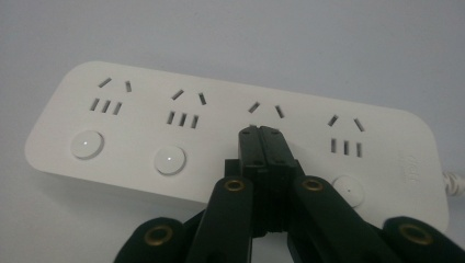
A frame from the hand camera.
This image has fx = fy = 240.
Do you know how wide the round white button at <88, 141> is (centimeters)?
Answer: The round white button at <88, 141>: about 1.5 centimeters.
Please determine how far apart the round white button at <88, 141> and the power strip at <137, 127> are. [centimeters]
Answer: Approximately 2.4 centimeters.
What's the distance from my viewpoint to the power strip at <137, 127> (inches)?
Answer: I'd say 4.7 inches.
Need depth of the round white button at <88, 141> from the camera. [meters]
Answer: Maybe 0.115 meters.
